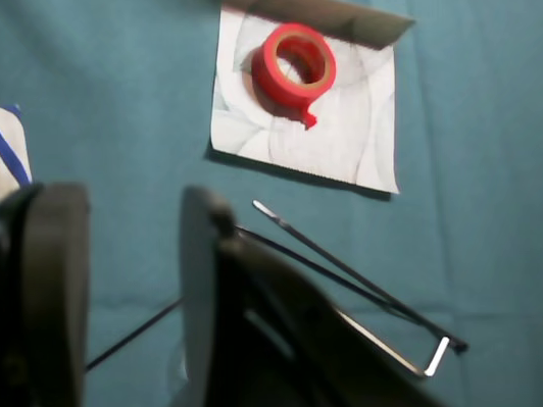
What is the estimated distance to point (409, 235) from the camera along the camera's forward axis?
1.201 ft

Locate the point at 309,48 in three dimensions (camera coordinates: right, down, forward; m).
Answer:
(0.019, -0.091, 0.358)

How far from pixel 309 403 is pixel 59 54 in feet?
0.87

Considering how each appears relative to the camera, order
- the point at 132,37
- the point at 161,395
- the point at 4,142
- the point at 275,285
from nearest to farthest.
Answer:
1. the point at 275,285
2. the point at 4,142
3. the point at 161,395
4. the point at 132,37

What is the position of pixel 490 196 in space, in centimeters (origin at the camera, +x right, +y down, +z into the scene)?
(13.5, -0.3, 40.9)

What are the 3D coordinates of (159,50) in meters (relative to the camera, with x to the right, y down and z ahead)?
(-0.064, -0.087, 0.320)

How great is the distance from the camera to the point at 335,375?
0.231 ft

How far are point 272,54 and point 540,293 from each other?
0.23m

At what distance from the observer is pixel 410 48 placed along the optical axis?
419mm

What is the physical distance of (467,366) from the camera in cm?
35.5

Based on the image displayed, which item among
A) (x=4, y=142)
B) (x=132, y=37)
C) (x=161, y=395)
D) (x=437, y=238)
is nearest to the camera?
(x=4, y=142)

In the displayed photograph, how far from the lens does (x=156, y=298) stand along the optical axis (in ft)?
0.90

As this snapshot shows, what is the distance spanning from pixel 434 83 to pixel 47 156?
267 millimetres

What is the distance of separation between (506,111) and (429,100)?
6.5cm

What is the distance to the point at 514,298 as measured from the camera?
39.0cm

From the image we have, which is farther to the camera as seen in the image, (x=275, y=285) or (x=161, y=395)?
(x=161, y=395)

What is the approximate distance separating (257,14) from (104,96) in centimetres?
11.9

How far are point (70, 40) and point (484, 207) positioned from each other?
0.911 ft

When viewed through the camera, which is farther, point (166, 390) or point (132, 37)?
point (132, 37)

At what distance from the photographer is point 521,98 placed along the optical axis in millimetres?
454

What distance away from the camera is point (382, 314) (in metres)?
0.34

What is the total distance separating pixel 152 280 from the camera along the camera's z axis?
10.80 inches

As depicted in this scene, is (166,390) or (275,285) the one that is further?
(166,390)
